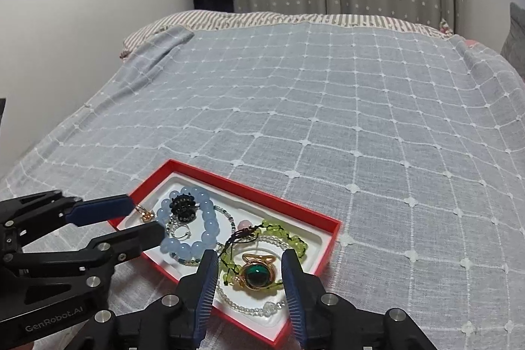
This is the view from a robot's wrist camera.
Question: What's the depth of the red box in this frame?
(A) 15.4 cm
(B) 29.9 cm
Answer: (A)

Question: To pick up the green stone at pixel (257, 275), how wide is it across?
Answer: 1.6 cm

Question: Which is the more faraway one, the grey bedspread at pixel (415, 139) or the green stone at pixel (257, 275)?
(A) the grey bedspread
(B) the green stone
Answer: (A)

